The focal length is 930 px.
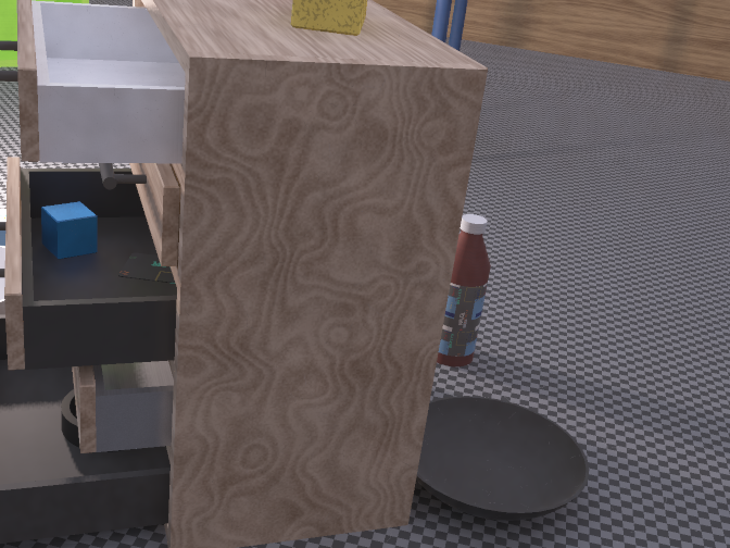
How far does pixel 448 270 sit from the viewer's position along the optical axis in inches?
30.06

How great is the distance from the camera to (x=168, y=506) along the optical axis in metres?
0.809

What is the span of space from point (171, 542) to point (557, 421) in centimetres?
47.7

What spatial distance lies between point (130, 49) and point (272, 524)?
18.64 inches

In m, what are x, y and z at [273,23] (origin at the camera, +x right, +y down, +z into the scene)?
(-0.075, -0.204, 0.762)

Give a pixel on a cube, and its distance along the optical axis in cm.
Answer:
[70, 229], 87.3 cm

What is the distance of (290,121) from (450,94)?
0.123 metres

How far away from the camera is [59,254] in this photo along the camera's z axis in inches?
34.49

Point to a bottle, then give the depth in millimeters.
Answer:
(465, 295), 1112 millimeters

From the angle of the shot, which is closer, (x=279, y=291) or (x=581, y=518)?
(x=279, y=291)

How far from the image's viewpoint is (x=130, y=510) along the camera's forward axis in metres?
0.798

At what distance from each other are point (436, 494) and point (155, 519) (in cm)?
25.4

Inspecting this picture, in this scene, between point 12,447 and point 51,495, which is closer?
point 51,495

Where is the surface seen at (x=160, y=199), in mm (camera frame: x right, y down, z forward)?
(-153, -56, 698)

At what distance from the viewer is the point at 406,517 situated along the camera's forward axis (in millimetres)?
872

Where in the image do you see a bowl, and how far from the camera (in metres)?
[499, 459], 0.982 metres

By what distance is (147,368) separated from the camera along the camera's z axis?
0.880 metres

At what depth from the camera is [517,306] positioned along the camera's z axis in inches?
52.43

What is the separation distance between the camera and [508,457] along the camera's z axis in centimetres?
98.7
